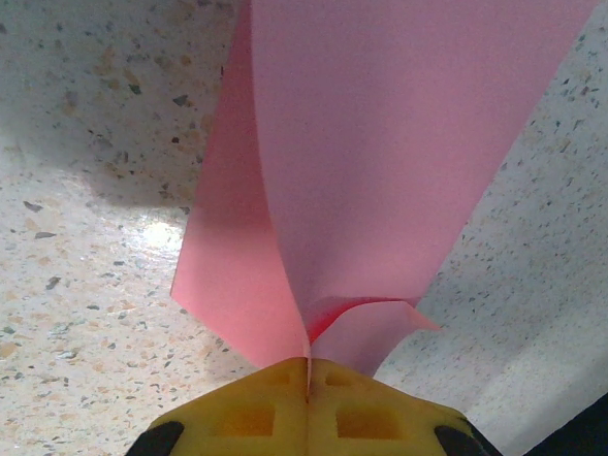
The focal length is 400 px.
[request] Depth estimate for point column 85, row 24, please. Tell me briefly.
[reply] 67 millimeters, roughly.
[request] Which is further into the scene, point column 268, row 235 or point column 202, row 430? Answer in a sentence.
[reply] It's point column 268, row 235.
[request] how far away is point column 42, row 436 from the camera in this shot
Answer in a sentence.
[reply] I'd estimate 126 millimeters.
[request] Please compute the straight-line distance between point column 475, row 247 and point column 85, row 24. Tell me briefly.
[reply] 147 millimeters
[request] Figure out whether point column 89, row 180 or point column 429, row 291 is nearer the camera. Answer in a sentence.
[reply] Point column 89, row 180 is nearer the lens.
[request] From point column 89, row 180, how far is point column 268, row 235? Tell me briefly.
[reply] About 44 millimeters, straight-line.
